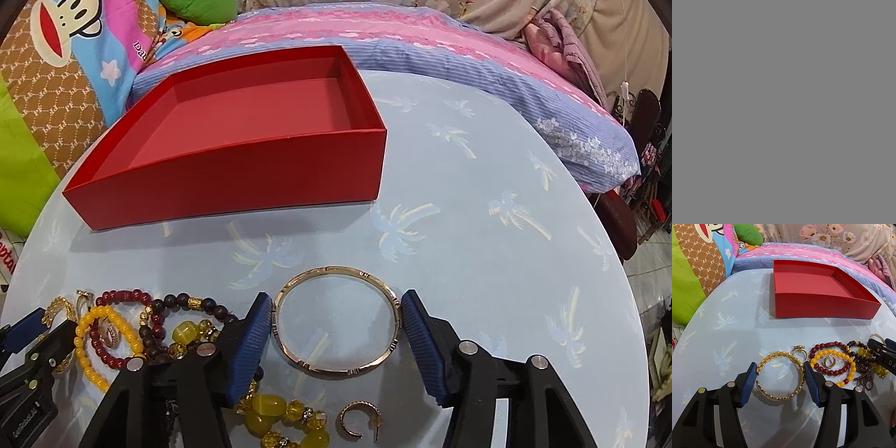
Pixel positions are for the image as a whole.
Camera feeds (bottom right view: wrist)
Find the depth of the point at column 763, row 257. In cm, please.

Approx. 36.7 cm

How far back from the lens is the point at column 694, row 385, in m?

Approx. 0.097 m

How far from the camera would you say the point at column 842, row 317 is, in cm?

Approx. 18.8 cm

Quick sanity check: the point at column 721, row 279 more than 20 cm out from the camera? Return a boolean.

True

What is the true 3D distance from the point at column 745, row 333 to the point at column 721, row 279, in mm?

Approx. 282 mm

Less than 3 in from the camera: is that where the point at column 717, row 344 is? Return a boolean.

False

